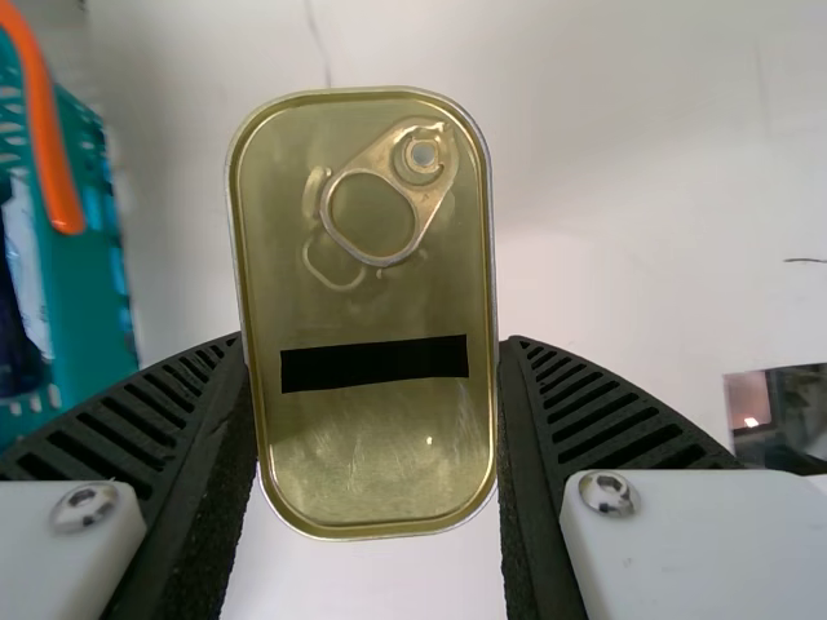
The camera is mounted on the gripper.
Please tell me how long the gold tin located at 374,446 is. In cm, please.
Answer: 10.0
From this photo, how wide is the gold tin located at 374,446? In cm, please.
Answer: 5.6
